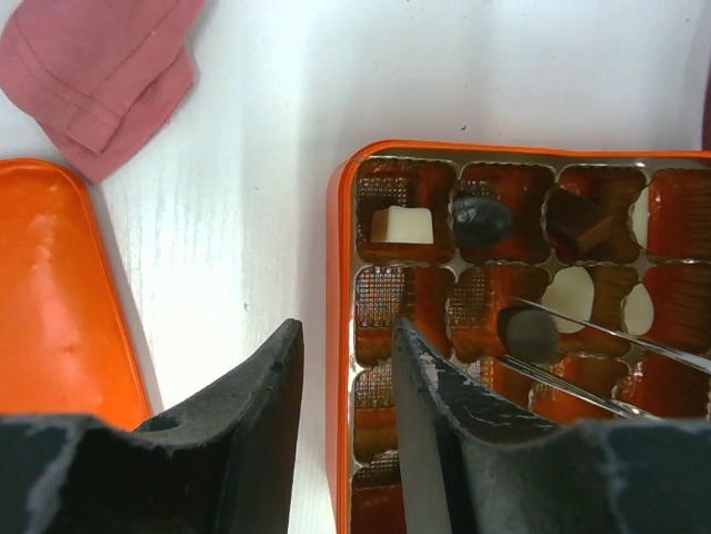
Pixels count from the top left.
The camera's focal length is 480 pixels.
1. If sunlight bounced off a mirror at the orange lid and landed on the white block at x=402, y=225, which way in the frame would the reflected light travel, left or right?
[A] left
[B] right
[B]
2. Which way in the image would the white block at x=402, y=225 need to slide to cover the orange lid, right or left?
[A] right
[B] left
[B]
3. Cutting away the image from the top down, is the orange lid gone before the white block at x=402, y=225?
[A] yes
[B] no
[B]
